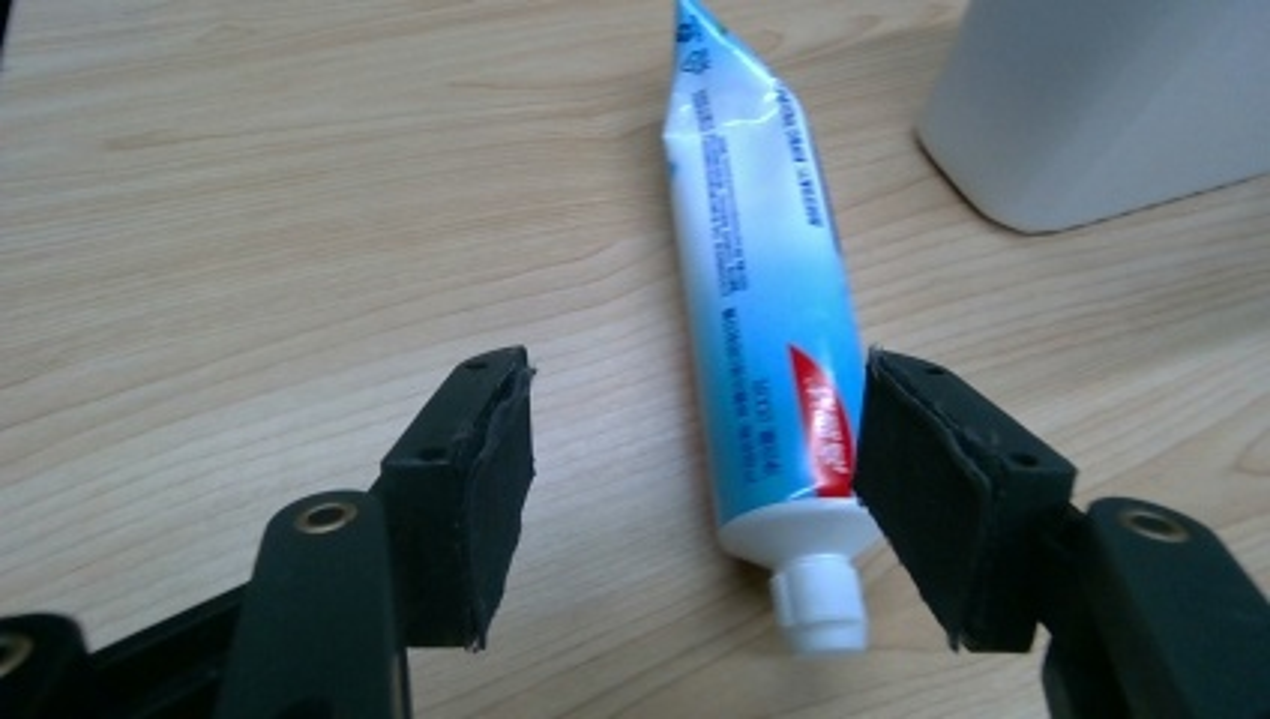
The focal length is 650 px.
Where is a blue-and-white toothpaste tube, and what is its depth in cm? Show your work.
Position in the image: (777, 352)
Edges: (694, 336), (851, 314)
Size in the image = sqrt((851 - 694)**2 + (336 - 314)**2) = 159 px
True size ~ 3.8 cm
Distance from the camera = focal length * true size / size in the image = 650 * 3.8 / 159 = 15.5 cm
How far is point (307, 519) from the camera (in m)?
0.07
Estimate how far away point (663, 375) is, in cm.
18.5
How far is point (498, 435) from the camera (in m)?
0.08
